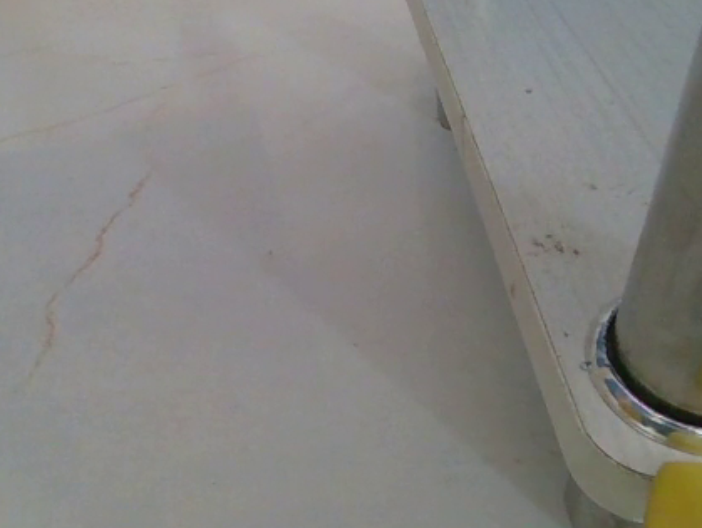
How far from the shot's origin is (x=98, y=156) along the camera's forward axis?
277mm

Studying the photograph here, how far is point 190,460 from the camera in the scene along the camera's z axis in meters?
0.175

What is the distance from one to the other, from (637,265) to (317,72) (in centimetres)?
22.6

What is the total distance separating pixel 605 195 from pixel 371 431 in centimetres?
8.5

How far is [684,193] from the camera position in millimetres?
83

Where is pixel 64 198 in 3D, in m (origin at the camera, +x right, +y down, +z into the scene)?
(-0.116, -0.027, 0.259)

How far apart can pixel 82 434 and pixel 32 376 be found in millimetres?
31

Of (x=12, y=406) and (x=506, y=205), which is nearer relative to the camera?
(x=506, y=205)

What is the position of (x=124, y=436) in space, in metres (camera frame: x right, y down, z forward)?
(-0.064, 0.049, 0.182)

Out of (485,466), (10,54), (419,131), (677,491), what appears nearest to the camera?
(677,491)

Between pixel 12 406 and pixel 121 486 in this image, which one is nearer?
pixel 121 486

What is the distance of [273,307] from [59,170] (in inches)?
5.19

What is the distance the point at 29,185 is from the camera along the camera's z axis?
269mm

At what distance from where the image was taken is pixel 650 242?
0.092 metres

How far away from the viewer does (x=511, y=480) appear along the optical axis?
16.2 centimetres

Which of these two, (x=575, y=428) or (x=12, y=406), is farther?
(x=12, y=406)

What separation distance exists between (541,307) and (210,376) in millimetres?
110

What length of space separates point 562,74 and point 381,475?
0.353 ft

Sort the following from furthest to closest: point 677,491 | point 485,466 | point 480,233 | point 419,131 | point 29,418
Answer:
point 419,131 → point 480,233 → point 29,418 → point 485,466 → point 677,491

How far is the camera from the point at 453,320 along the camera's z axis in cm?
19.6

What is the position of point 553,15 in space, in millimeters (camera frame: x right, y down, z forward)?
(54, -67, 180)

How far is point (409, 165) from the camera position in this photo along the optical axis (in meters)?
0.246

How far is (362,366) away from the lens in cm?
18.9
